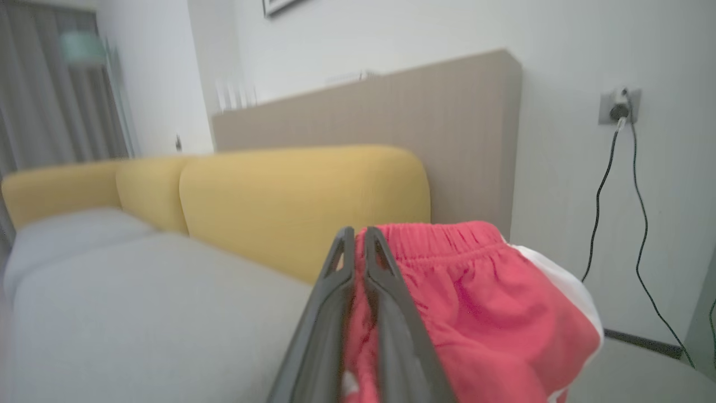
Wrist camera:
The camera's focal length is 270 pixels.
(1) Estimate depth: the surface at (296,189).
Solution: 74.0 centimeters
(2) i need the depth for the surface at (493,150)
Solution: 70.5 centimeters
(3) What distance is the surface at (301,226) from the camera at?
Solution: 75.2 centimeters
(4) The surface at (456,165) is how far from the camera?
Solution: 77.1 centimeters
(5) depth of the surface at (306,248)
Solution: 75.9 centimeters
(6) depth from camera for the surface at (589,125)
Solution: 76.8 centimeters
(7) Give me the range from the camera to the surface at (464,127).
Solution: 73.4 centimeters
